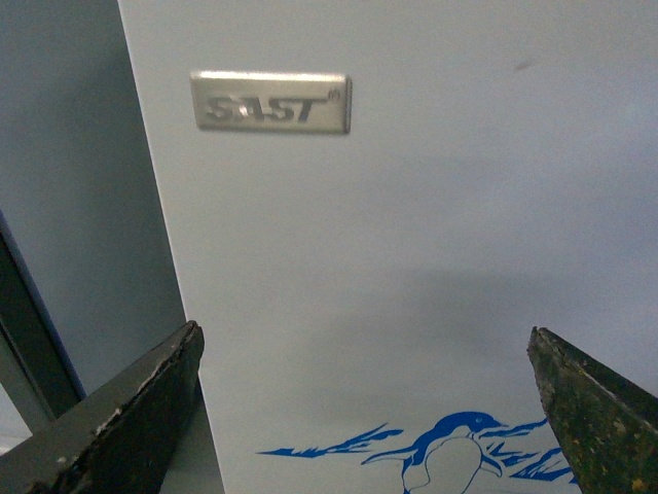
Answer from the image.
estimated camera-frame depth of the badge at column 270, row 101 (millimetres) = 170
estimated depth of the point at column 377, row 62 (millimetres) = 158
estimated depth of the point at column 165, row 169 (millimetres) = 190
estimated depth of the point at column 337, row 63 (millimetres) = 159
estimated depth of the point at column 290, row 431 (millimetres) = 274
